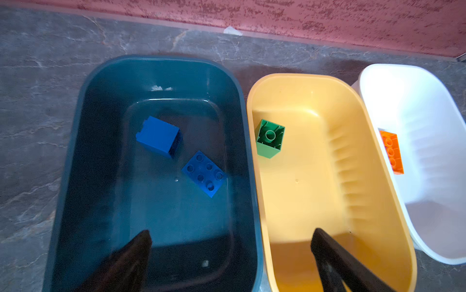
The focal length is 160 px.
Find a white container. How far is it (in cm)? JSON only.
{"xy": [408, 100], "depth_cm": 29.1}
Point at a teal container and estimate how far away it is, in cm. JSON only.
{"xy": [127, 191], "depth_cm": 19.6}
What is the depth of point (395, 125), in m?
0.302
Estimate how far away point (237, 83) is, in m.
0.191
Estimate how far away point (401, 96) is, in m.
0.295
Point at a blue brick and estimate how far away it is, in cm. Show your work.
Pixel: (201, 169)
Edge pixels: (190, 159), (219, 187)
Size in the image = √((219 - 190)² + (187 - 159)²) = 40 px
Physical size ≈ 4.8 cm
Distance from the camera = focal length × physical size / size in the image = 160 × 4.8 / 40 = 19.2 cm
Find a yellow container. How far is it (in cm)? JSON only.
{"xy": [324, 184], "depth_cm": 24.3}
